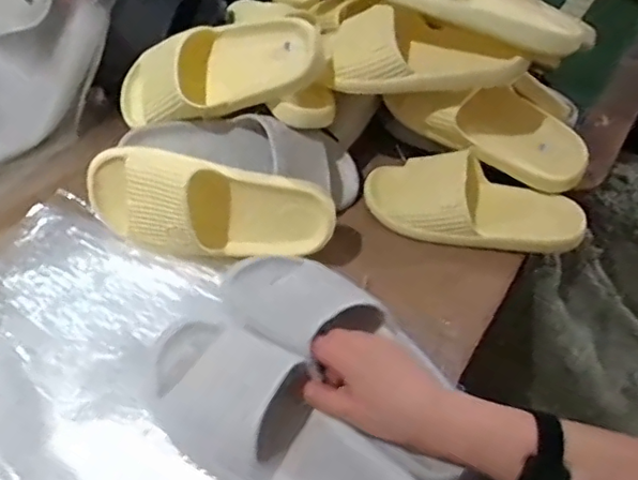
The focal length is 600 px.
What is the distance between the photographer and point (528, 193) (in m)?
0.739

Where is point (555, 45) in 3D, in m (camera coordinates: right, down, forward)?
(0.248, -0.204, 0.635)

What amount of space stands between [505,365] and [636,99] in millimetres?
544

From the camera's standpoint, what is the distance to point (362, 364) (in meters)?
0.525

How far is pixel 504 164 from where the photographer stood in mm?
736

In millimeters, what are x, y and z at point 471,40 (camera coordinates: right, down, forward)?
(170, -222, 673)

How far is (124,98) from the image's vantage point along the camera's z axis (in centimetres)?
75.2

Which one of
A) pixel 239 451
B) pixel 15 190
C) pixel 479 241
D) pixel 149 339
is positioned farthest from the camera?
pixel 15 190

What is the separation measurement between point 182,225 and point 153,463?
23.1 centimetres

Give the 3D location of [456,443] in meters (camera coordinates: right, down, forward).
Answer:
(0.114, 0.168, 0.500)

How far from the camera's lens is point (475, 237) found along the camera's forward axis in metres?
0.707

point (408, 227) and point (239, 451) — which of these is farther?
point (408, 227)

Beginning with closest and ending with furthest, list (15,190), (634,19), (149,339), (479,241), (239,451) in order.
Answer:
1. (239,451)
2. (149,339)
3. (479,241)
4. (15,190)
5. (634,19)

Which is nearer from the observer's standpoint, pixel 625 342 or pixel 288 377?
pixel 288 377

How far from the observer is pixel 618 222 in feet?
2.679

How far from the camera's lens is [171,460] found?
0.543m

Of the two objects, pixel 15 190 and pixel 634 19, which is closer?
pixel 15 190

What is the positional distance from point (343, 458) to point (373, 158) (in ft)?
1.503

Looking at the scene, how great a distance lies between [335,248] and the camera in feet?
2.371

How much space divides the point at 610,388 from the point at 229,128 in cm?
58.7

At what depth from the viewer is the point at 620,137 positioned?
0.833m

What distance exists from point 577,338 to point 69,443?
60.5 centimetres

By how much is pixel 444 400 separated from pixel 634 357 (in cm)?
41.4
